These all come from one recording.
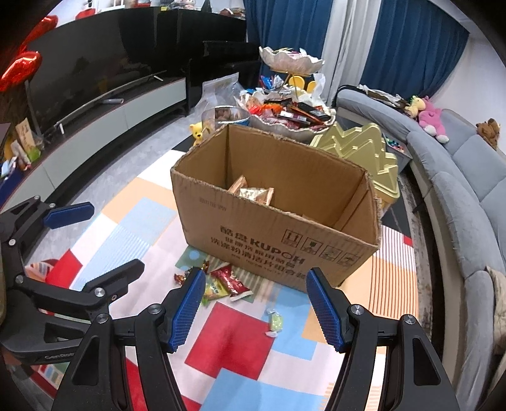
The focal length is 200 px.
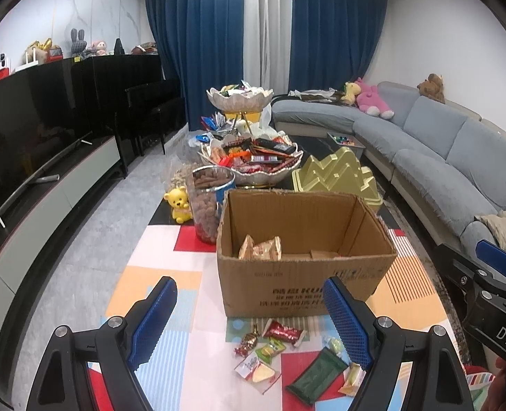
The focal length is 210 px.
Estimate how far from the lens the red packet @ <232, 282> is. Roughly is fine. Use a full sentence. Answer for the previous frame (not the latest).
The z-distance from the camera to the red packet @ <232, 282> is 0.26m.
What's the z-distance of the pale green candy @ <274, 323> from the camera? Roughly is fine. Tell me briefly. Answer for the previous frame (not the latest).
The camera depth at the pale green candy @ <274, 323> is 0.23m.
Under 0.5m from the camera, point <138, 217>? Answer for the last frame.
No.
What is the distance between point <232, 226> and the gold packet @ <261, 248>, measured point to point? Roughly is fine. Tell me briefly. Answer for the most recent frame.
Straight-line distance, point <232, 226> to the gold packet @ <261, 248>: 0.06m.
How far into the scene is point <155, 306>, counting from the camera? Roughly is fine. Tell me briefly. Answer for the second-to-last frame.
Point <155, 306> appears at a camera distance of 0.08m.
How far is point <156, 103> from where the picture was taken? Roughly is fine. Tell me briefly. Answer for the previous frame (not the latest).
The camera sees point <156, 103> at a depth of 1.13m.
